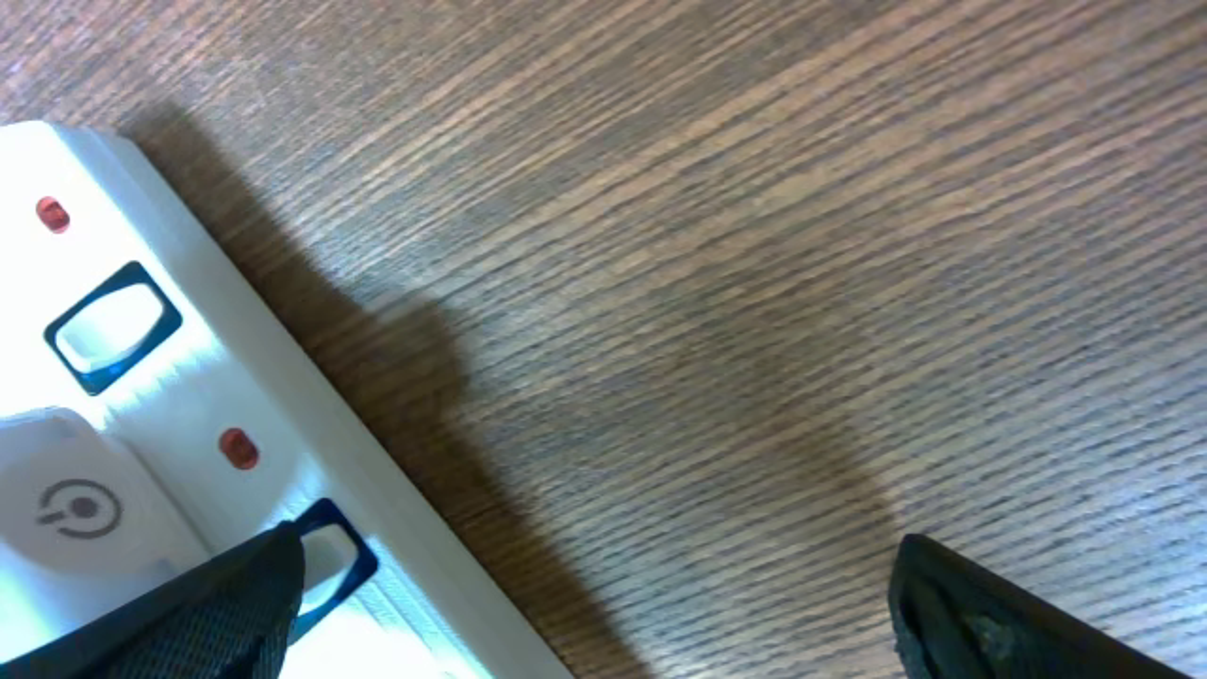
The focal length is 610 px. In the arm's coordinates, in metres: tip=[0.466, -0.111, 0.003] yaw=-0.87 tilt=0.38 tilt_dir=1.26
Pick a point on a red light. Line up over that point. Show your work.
Red light: at (51, 215)
Spot straight below the gripper: (614, 523)
Gap right in the image ≈ -0.100 m
Gap up in the image ≈ 0.055 m
Image right, in the arm's axes = (cos(yaw), sin(yaw)) = (cos(-0.87), sin(-0.87)) = (0.645, -0.764)
Image up, in the arm's axes = (-sin(yaw), cos(yaw)) = (0.764, 0.645)
Move = gap right * image right + gap up * image up = -0.100 * (0.645, -0.764) + 0.055 * (0.764, 0.645) = (-0.022, 0.112) m
Goal = tip + move = (0.466, -0.111) + (-0.022, 0.112) = (0.444, 0.001) m
Distance to move = sqrt((-0.022)^2 + 0.112^2) = 0.114 m
Lined up already (within 0.02 m)? 0.114 >= 0.02, so no
